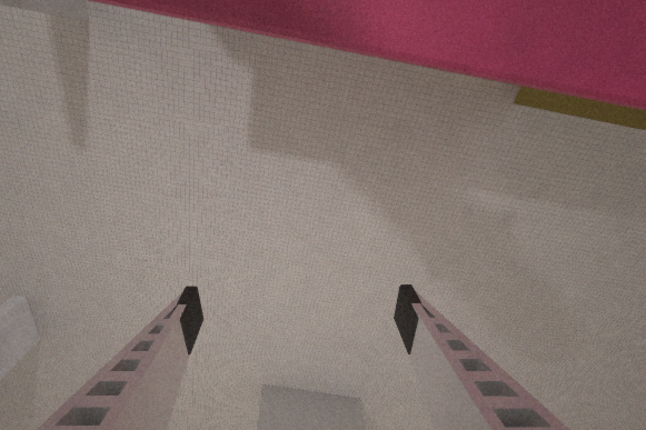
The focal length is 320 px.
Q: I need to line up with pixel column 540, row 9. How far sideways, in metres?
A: Around 0.082 metres right.
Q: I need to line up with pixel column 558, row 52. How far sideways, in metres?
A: Around 0.093 metres right.
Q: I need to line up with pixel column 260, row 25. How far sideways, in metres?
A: Around 0.014 metres left.
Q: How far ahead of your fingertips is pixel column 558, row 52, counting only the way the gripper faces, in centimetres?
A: 3.5 centimetres more.
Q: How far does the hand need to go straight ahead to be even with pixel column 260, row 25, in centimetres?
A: About 3.9 centimetres along the axis.
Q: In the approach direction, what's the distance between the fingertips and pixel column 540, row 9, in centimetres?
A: Roughly 3.5 centimetres.
